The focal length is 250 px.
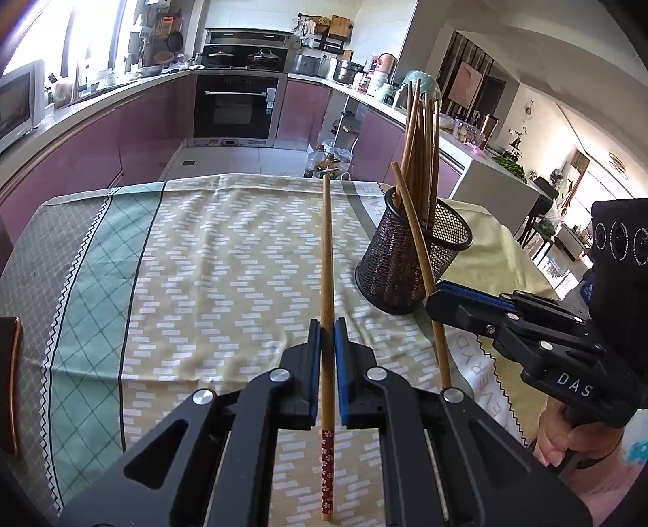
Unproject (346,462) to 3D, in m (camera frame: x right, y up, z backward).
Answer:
(0.014, -0.139, -0.132)

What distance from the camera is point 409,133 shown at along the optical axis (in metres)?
0.200

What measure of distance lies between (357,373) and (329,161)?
1.672m

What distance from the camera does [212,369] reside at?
0.517ft

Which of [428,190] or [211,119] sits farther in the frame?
[211,119]

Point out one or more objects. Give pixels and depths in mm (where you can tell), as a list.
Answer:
- oven [238,106]: 1852 mm
- wooden chopstick [326,260]
- black mesh cup [405,267]
- patterned tablecloth [203,263]: 221 mm

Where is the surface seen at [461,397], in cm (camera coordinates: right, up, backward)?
(4.3, -4.3, -6.2)

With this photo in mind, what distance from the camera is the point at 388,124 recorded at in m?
1.052

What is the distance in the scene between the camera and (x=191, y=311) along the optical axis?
18.6 cm

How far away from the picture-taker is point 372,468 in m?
0.131

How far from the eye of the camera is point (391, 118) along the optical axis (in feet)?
3.347

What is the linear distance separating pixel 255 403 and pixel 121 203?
336 mm

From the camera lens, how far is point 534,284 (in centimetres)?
35.5

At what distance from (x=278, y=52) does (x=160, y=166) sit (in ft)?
5.333

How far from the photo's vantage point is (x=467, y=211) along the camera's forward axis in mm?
480

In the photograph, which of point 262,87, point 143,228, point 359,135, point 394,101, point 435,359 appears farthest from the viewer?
point 262,87

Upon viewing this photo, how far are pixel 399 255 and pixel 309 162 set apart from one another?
5.628 ft
